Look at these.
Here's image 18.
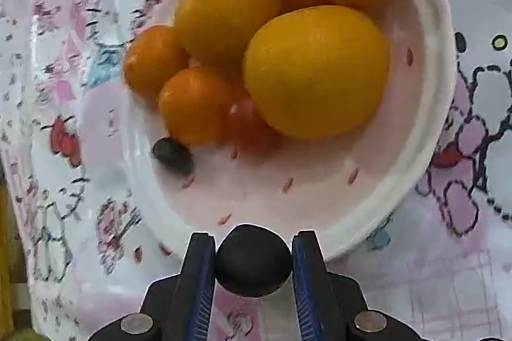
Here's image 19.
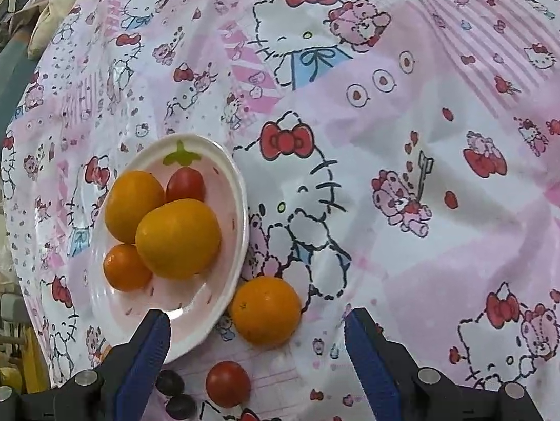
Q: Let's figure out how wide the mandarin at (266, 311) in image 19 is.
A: 1.7 inches
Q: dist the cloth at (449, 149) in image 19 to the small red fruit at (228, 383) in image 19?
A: 7.8 inches
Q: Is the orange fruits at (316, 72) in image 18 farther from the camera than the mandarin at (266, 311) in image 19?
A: No
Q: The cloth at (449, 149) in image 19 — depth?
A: 5.9 inches
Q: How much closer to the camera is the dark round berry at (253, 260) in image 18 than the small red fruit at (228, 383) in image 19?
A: 2.9 inches
